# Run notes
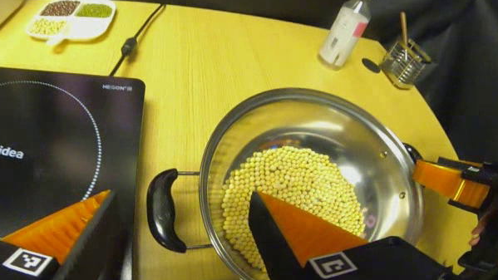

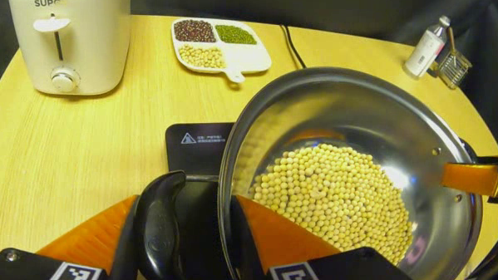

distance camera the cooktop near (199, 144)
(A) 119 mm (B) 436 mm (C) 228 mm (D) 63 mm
C
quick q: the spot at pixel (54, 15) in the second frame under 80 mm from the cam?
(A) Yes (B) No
B
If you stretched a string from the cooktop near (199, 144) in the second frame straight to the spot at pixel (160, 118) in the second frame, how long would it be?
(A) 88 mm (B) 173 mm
A
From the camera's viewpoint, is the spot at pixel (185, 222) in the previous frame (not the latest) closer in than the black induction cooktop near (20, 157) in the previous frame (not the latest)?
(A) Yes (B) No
B
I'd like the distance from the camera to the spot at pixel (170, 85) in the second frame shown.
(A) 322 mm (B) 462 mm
A
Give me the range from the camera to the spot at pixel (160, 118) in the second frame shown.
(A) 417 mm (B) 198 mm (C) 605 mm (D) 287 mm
D
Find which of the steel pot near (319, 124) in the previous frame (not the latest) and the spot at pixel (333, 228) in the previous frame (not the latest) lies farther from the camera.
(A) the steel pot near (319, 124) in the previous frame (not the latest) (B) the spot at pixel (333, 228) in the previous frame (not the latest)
A
